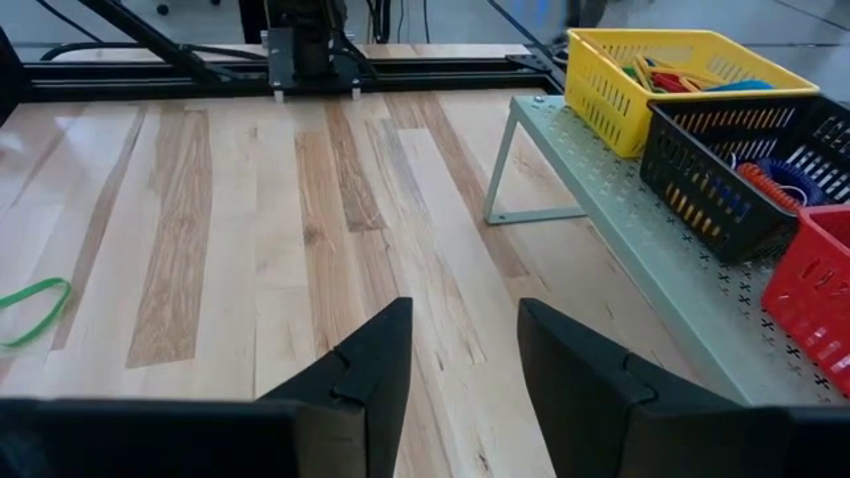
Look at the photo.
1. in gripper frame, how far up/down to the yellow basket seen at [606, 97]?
up 4.4 cm
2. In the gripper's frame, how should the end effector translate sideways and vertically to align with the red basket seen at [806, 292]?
right 17.0 cm / down 3.8 cm
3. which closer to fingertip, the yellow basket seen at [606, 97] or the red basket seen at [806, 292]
red basket
